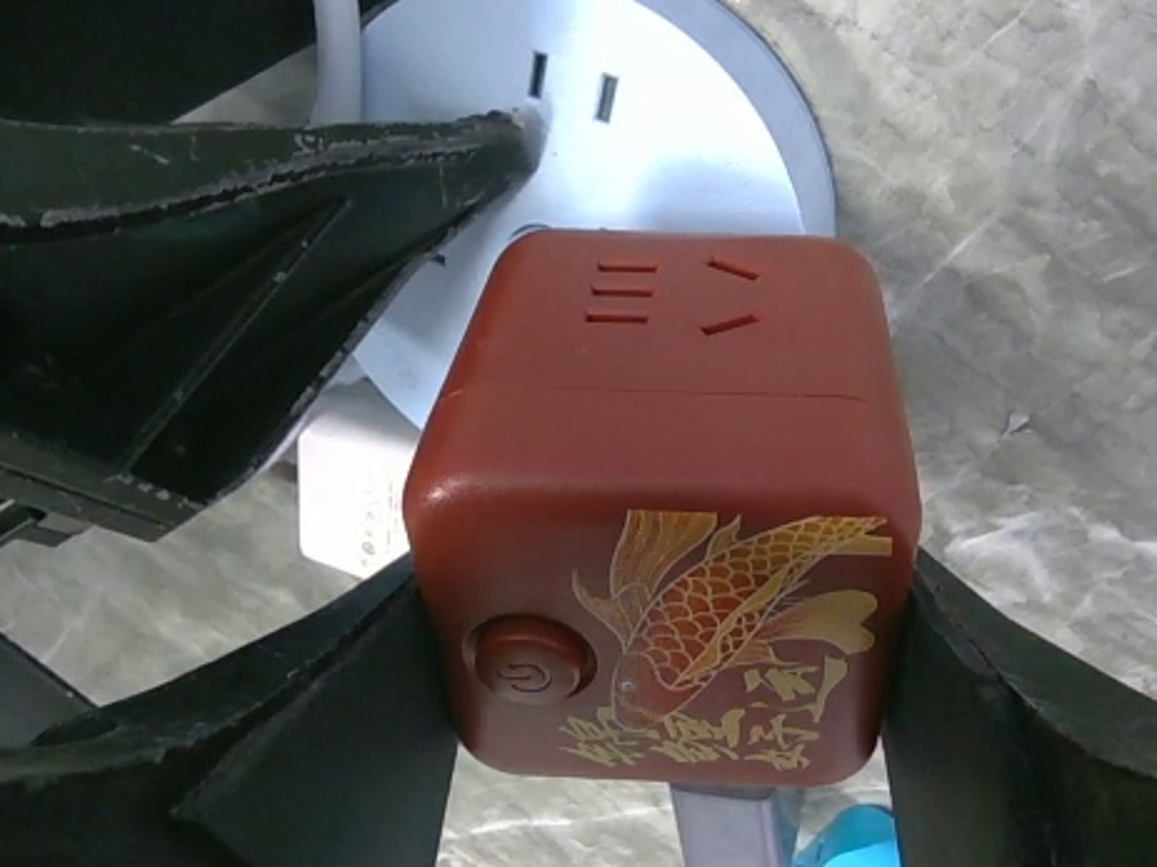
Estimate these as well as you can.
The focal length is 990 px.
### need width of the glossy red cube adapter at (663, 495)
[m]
~0.054 metres.

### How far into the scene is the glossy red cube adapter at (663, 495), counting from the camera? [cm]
~10.2 centimetres.

